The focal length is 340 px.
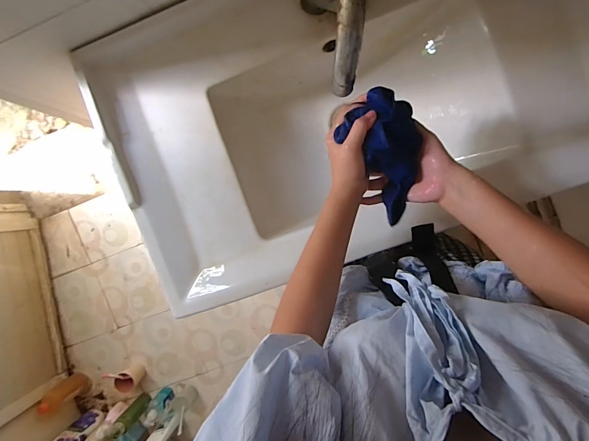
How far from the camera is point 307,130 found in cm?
62.7

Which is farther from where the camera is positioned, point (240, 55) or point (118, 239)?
point (118, 239)

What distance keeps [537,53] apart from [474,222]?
0.343 m

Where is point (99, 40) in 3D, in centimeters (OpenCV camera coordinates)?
(-31.4, -29.0, 54.2)

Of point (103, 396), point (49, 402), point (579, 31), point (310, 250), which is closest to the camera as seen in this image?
point (310, 250)

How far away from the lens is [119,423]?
1238 millimetres

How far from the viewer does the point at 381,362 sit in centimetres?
24.0

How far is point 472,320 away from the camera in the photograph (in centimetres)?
24.8

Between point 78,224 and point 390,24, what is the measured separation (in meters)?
1.367

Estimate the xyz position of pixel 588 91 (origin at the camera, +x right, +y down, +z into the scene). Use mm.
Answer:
(440, -194, 503)

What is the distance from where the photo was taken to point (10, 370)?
48.79 inches

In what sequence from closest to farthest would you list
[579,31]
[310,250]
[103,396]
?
[310,250], [579,31], [103,396]

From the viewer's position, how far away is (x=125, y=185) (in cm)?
54.8

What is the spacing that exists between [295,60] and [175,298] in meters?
0.459

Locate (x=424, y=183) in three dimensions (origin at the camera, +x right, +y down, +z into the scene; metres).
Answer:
(0.164, -0.047, 0.424)

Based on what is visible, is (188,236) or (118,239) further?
(118,239)

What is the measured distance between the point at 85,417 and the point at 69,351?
0.268 m

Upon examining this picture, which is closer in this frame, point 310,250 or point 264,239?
point 310,250

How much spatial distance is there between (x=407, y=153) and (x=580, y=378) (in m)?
0.288

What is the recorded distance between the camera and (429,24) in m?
0.555

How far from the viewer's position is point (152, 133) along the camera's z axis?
1.853 ft

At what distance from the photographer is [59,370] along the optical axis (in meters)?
1.370

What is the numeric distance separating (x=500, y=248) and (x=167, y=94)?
538 millimetres
